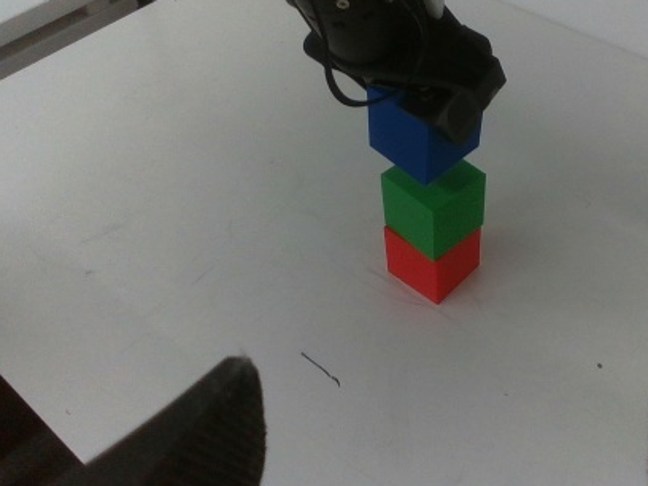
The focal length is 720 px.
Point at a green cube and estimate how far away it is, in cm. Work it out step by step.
Location: (434, 212)
Opposite edges: (384, 216), (484, 207)
Size in the image = sqrt((484 - 384)^2 + (216 - 207)^2) = 100 px
Actual size ≈ 6.8 cm
Depth = focal length * actual size / size in the image = 720 * 6.8 / 100 = 49.0 cm
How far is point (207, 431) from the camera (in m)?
0.092
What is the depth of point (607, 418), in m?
0.457
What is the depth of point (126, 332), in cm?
50.8
